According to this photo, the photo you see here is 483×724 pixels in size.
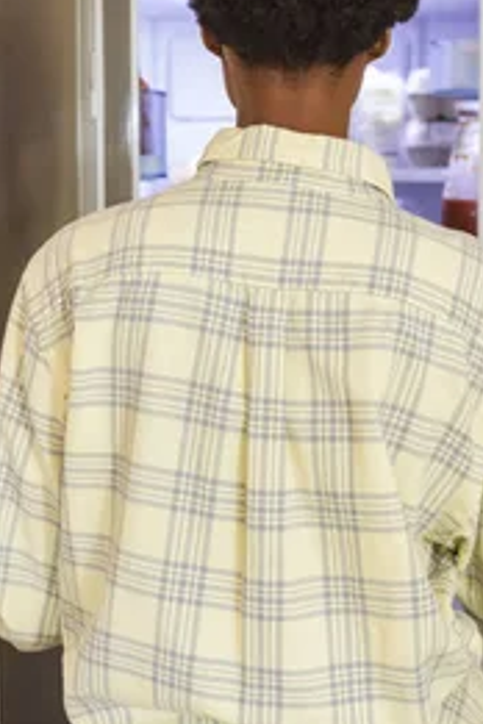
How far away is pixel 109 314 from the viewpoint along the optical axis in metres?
1.09

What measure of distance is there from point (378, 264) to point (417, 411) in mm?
106

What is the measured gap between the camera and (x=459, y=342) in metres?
1.06

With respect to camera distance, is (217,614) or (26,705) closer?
(217,614)

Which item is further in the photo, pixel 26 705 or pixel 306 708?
pixel 26 705

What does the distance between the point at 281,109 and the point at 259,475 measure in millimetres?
273

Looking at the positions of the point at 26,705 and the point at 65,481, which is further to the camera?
the point at 26,705

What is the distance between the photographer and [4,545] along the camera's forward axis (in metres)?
1.17

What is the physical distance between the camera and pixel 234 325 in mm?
1065

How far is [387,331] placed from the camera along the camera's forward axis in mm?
1049

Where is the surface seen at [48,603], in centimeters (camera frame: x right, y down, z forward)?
(-15, 19, 119)

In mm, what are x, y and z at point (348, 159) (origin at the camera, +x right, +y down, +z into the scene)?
(78, -147, 1111)

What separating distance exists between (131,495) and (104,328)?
12 cm

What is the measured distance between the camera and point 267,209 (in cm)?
107

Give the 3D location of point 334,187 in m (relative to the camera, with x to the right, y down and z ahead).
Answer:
(0.07, -0.12, 1.09)

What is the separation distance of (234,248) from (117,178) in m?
0.72

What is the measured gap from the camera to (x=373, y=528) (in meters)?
1.06

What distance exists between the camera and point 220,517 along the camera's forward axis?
3.55 ft

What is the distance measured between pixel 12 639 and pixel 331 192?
44 cm

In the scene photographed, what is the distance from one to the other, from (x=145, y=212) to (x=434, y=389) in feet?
0.79

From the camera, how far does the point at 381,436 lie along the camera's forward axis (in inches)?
41.4
